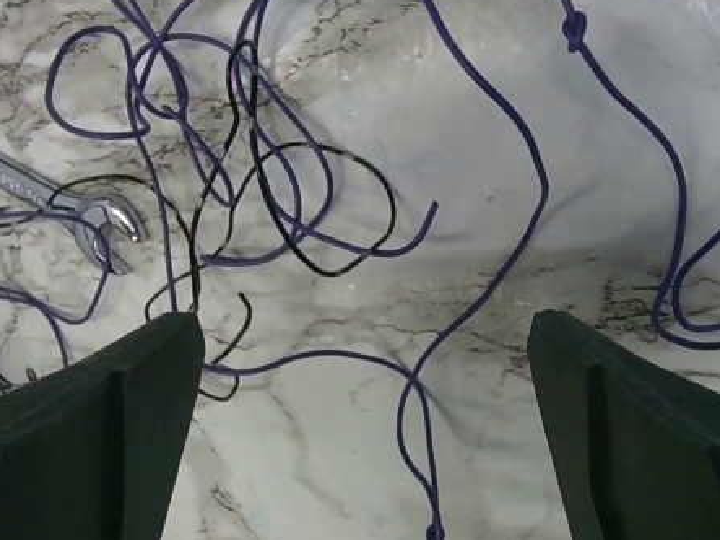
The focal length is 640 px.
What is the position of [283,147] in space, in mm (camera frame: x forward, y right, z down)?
(192, -23, -37)

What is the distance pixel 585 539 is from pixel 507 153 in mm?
99

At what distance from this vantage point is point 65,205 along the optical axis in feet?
0.795

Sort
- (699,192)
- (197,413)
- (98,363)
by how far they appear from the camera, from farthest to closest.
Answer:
1. (197,413)
2. (699,192)
3. (98,363)

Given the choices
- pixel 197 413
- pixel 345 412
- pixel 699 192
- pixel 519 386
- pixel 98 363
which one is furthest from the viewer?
pixel 197 413

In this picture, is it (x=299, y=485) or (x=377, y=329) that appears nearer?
(x=377, y=329)

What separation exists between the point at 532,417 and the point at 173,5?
17.1cm

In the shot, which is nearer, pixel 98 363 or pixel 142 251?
pixel 98 363

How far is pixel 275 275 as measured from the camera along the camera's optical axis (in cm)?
21.6

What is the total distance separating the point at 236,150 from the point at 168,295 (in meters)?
0.064

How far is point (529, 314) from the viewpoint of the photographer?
7.24 inches

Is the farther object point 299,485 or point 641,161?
point 299,485

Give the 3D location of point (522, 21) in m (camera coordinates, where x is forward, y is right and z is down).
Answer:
(0.161, 0.042, -0.065)

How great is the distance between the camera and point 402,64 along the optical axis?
17.8cm

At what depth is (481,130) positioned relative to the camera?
174 millimetres

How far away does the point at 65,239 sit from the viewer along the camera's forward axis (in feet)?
0.828

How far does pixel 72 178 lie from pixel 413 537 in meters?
0.180

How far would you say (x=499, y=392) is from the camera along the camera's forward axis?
0.195 metres

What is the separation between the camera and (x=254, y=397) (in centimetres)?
23.6

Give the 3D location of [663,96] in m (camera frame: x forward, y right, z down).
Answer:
(0.153, 0.076, -0.043)

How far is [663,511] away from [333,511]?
172 mm

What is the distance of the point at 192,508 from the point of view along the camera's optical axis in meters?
0.266

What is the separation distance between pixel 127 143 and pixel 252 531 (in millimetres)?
155
